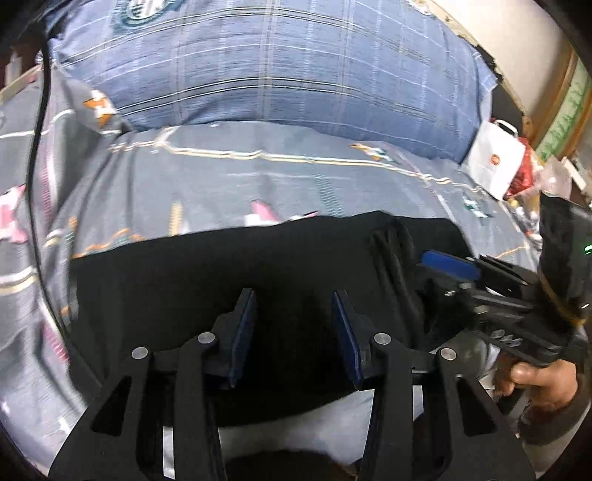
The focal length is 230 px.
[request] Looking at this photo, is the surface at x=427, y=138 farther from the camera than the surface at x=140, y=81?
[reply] Yes.
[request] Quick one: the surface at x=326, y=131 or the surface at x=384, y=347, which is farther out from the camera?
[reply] The surface at x=326, y=131.
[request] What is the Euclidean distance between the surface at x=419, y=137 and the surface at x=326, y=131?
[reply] Around 10.6 inches.
